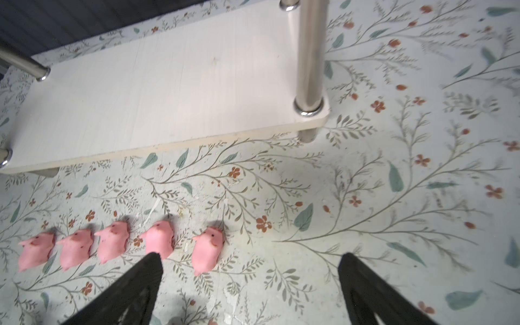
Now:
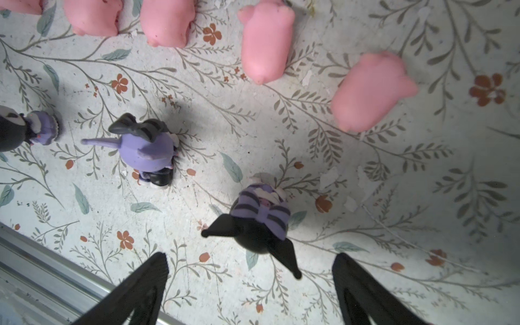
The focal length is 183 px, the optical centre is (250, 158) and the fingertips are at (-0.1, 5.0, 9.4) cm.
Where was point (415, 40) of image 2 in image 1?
[226, 213]
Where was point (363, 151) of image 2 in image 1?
[223, 278]
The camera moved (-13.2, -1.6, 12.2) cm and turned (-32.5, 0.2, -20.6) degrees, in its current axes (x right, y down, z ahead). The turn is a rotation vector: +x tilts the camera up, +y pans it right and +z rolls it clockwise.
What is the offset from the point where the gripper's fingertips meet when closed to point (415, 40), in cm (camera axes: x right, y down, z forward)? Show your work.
In image 1: (226, 213)
Lens distortion: small
Corrected for the turn = (226, 213) rotated by (32.5, -0.2, 20.6) degrees = (226, 96)
Shift in x = 226 - 415 = -189 px
Pixels from centre = 226 - 250 = -24 px
Depth = (focal length * move right - pixels from centre * move ahead) / shift = (183 * (-13.2) - (-24) * 12.2) / (-189) = (-2415.6 - (-292.8)) / (-189) = -2122.8 / (-189) = 11.2 cm
Right of the camera ≈ 10.1 cm
Down from the camera ≈ -6.7 cm
Offset = (right, down, depth) - fingertips = (10.1, -6.7, 11.2) - (-0.1, 5.0, 9.4) = (10.2, -11.7, 1.8) cm
Between the fingers? no
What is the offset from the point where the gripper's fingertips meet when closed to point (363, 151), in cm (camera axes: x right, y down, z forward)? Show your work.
In image 1: (223, 278)
Lens distortion: small
Corrected for the turn = (223, 278) rotated by (32.5, -0.2, 20.6) degrees = (209, 148)
Shift in x = 209 - 363 = -154 px
Pixels from centre = 209 - 250 = -41 px
Depth = (focal length * move right - pixels from centre * move ahead) / shift = (183 * (-13.2) - (-41) * 12.2) / (-154) = (-2415.6 - (-500.2)) / (-154) = -1915.4 / (-154) = 12.4 cm
Right of the camera = (x - centre x) * depth / focal length = (363 - 250) * 12.4 / 183 = 7.7 cm
Down from the camera = (y - centre y) * depth / focal length = (151 - 158) * 12.4 / 183 = -0.5 cm
Offset = (right, down, depth) - fingertips = (7.7, -0.5, 12.4) - (-0.1, 5.0, 9.4) = (7.8, -5.5, 3.0) cm
Between the fingers? no
